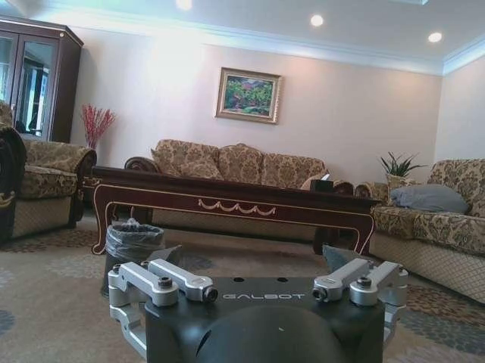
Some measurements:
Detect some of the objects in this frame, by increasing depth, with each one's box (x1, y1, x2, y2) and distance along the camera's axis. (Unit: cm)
- black trash can: [101, 219, 164, 297], 111.9 cm
- beige floral cushion: [415, 213, 485, 256], 158.9 cm
- floral patterned sofa: [355, 160, 485, 302], 171.8 cm
- beige floral cushion: [20, 165, 77, 199], 174.8 cm
- floral patterned sofa: [0, 104, 96, 243], 177.3 cm
- beige floral cushion: [372, 206, 420, 239], 213.5 cm
- gray pillow: [390, 185, 469, 214], 220.7 cm
- beige floral cushion: [23, 140, 94, 172], 227.3 cm
- beige floral cushion: [428, 159, 485, 218], 236.4 cm
- beige floral cushion: [386, 174, 420, 206], 258.9 cm
- beige floral cushion: [300, 172, 325, 191], 311.7 cm
- beige floral cushion: [180, 160, 224, 180], 331.2 cm
- dark wooden cabinet: [0, 17, 83, 142], 337.4 cm
- beige floral cushion: [152, 139, 219, 176], 347.1 cm
- beige floral cushion: [261, 154, 327, 188], 352.2 cm
- beige floral cushion: [218, 144, 263, 185], 353.4 cm
- floral patterned sofa: [125, 140, 353, 240], 353.4 cm
- red decorative branches: [81, 104, 116, 149], 362.1 cm
- green potted plant: [380, 152, 426, 177], 363.4 cm
- framed painting: [215, 67, 282, 124], 384.2 cm

